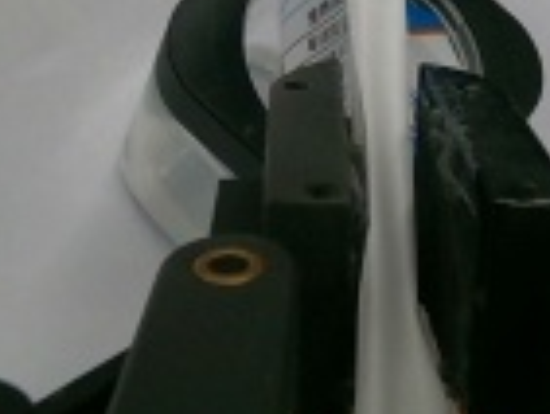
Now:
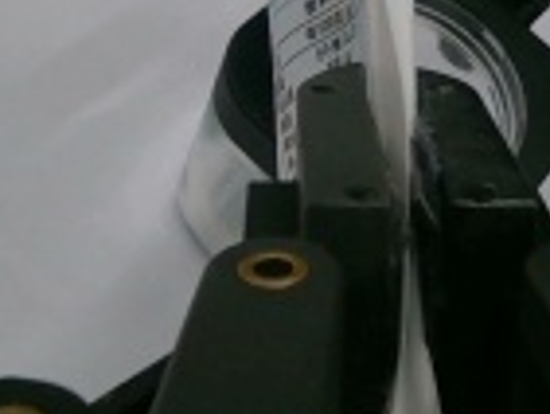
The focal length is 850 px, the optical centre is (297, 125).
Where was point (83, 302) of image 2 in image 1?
[22, 277]
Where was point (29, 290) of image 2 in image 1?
out of view
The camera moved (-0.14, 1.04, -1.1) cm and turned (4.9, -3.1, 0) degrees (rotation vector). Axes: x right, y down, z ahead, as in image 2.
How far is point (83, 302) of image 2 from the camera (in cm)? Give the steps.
Match in image 1: (22, 277)
Lens distortion: small
Without the rotation = (22, 277) rotated by (-4.9, 3.1, 0) degrees = (67, 350)
Parallax in y = 350 - 302 = 48 px
Pixels from centre = 350 - 125 = 225 px
Depth = (focal length · move down - pixels from centre · move ahead) / parallax = (850 · 1.04 - 225 · (-1.1)) / 48 = (884 - (-247.5)) / 48 = 1131.5 / 48 = 23.6 cm
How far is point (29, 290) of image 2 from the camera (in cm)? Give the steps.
Match in image 1: out of view, so can't triangulate
Depth by eye ≈ 23.1 cm
